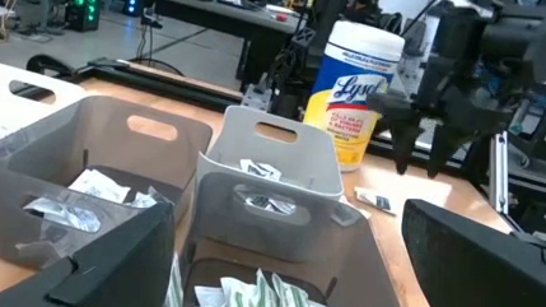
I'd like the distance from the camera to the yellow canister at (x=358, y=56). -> Around 56.8 cm.
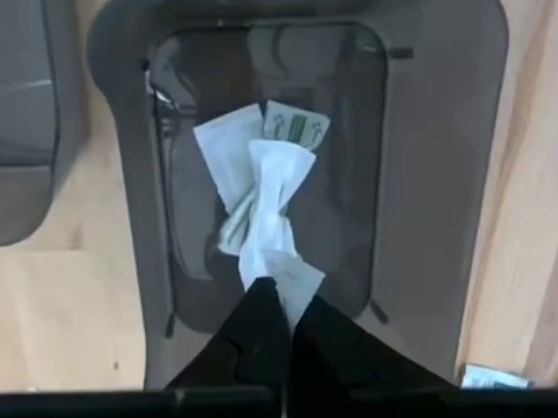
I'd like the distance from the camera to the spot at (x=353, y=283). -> Around 27.1 cm.
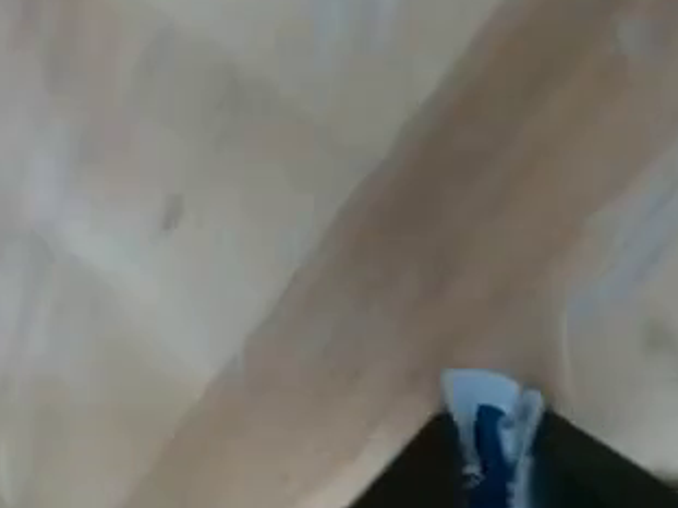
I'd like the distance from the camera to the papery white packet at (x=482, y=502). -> Around 9.8 cm.
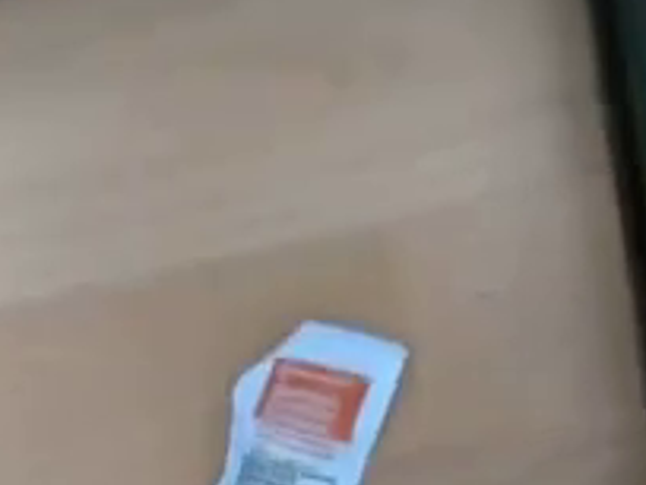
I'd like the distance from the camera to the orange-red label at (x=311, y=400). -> Around 21.0 cm.
